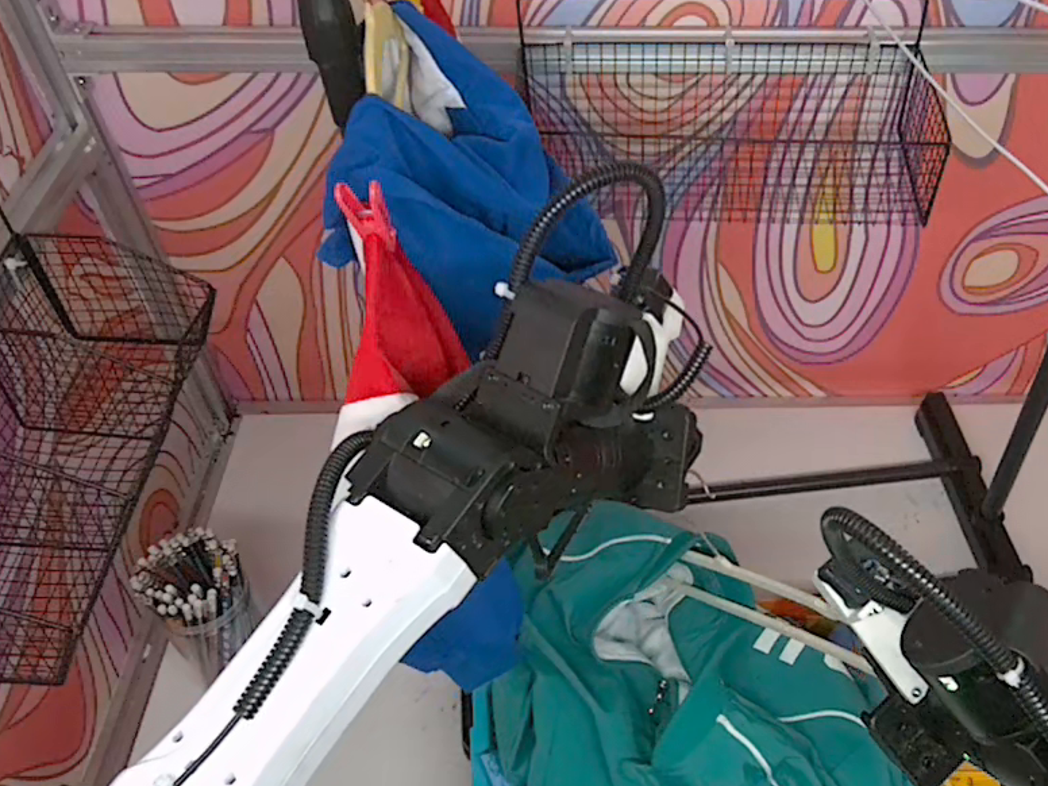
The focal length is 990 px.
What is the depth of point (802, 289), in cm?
115.1
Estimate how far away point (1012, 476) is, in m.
1.014
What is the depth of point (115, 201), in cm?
100.2
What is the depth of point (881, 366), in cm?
122.1
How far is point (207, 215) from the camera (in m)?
1.058
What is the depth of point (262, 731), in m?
0.431
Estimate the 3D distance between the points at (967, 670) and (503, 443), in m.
0.240
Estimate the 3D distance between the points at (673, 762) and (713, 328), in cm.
61.6
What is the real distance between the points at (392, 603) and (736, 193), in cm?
74.8
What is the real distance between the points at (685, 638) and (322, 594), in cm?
42.7
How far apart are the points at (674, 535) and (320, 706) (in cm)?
41.4
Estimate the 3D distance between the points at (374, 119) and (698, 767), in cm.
47.6
